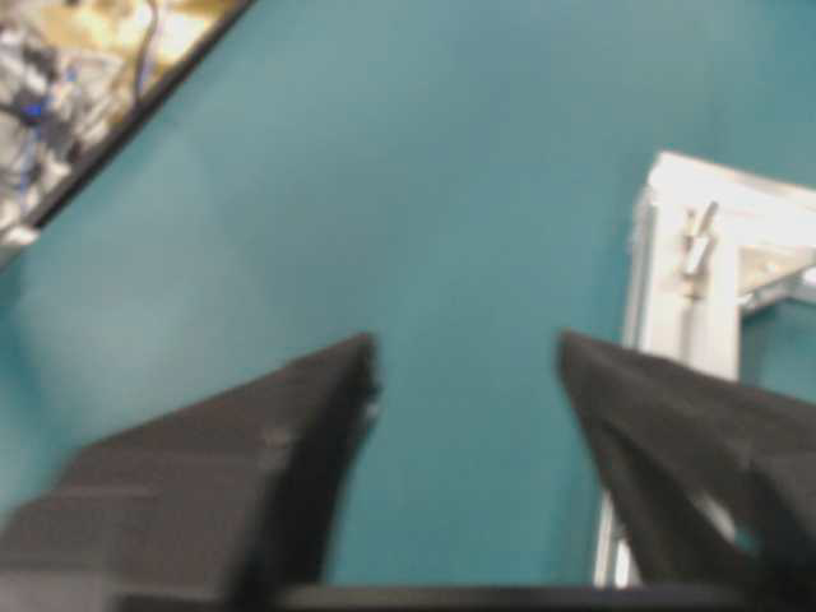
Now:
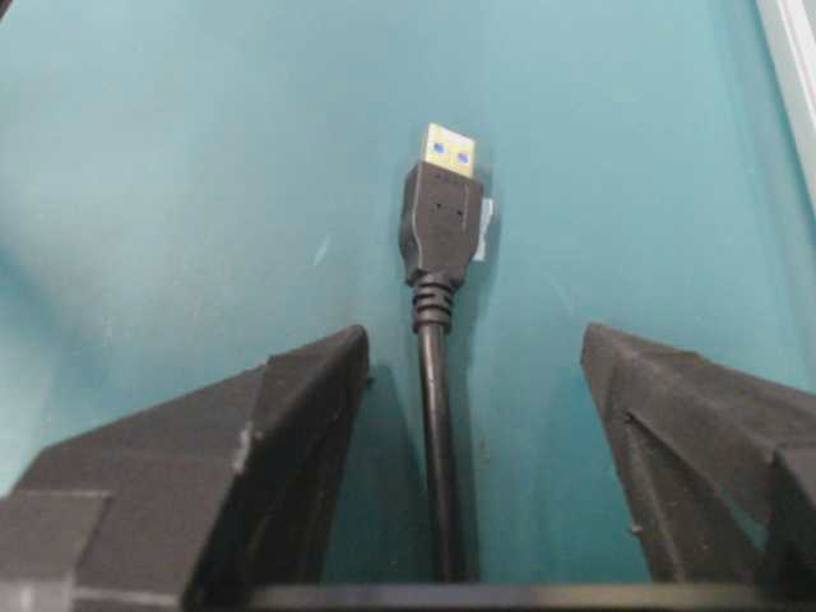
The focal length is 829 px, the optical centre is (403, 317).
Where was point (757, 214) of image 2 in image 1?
[562, 501]
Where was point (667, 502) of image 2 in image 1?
on the gripper
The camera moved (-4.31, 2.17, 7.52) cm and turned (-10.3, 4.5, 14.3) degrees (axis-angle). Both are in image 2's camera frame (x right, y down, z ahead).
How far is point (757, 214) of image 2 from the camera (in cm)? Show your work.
In image 1: (562, 501)
Lens distortion: small
Without the rotation = (562, 501) rotated by (10.3, -4.5, -14.3) degrees = (514, 314)
Parallax in x = 514 - 757 = -243 px
Pixels from centre = 514 - 403 = 111 px
Depth = (focal length × move right - pixels from centre × move ahead) / parallax = (829 × (-4.31) - 111 × 7.52) / (-243) = (-3572.99 - 834.72) / (-243) = -4407.71 / (-243) = 18.1 cm
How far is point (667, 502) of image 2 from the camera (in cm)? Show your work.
In image 1: it moves with the camera, so can't triangulate
Estimated depth ≈ 12.7 cm
